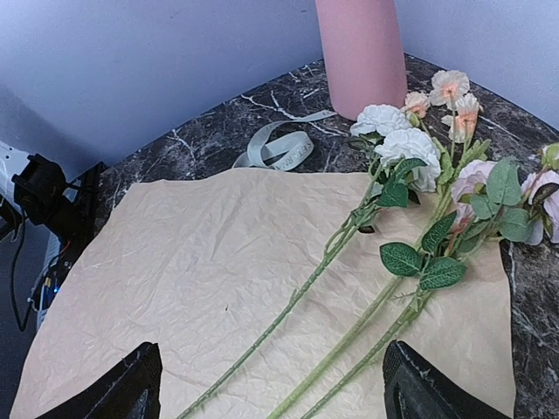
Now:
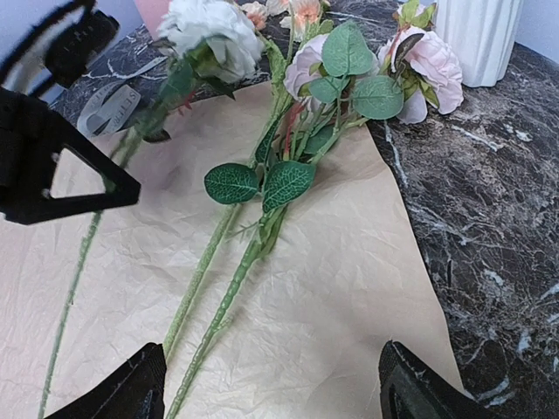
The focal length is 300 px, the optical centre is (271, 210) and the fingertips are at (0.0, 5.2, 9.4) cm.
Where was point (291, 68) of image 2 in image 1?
[460, 180]
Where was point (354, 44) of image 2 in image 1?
[510, 177]
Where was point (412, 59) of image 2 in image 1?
[546, 201]
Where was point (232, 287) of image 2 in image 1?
[386, 336]
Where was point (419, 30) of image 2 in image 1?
[556, 177]
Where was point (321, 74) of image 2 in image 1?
[480, 192]
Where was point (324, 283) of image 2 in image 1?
[445, 348]
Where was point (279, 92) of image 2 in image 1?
[443, 193]
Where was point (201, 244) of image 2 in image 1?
[363, 297]
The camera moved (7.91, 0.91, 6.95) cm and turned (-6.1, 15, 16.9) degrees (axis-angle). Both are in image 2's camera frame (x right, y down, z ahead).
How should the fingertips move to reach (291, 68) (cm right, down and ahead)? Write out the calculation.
Match in image 1: (460, 180)
Lens distortion: too large to triangulate
Estimated depth: about 21.1 cm
Right of the camera: about 1.5 cm
Down from the camera: about -10.8 cm
From the fingertips = (right, down, depth) - fingertips = (1.5, -10.8, 21.1) - (0.0, 5.2, 9.4) = (1.5, -16.0, 11.7) cm
Is that point where the fingertips would close? no
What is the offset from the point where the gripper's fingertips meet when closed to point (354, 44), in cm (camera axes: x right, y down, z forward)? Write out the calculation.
Match in image 1: (510, 177)
Lens distortion: significant, but it mostly cancels in the depth
With the camera's turn undone = (510, 177) rotated by (6.1, -15, -16.9) degrees = (386, 102)
Shift in y = 102 - 44 = 58 px
Pixels from centre = 102 - 210 = -108 px
Depth = (focal length * move down - pixels from centre * move ahead) / shift = (300 * 0.91 - (-108) * 6.95) / 58 = (273 - (-750.6)) / 58 = 1023.6 / 58 = 17.6 cm
Right of the camera: about 5.6 cm
Down from the camera: about -11.2 cm
From the fingertips = (right, down, depth) - fingertips = (5.6, -11.2, 17.6) - (0.0, 5.2, 9.4) = (5.6, -16.4, 8.2) cm
Is that point where the fingertips would close? no
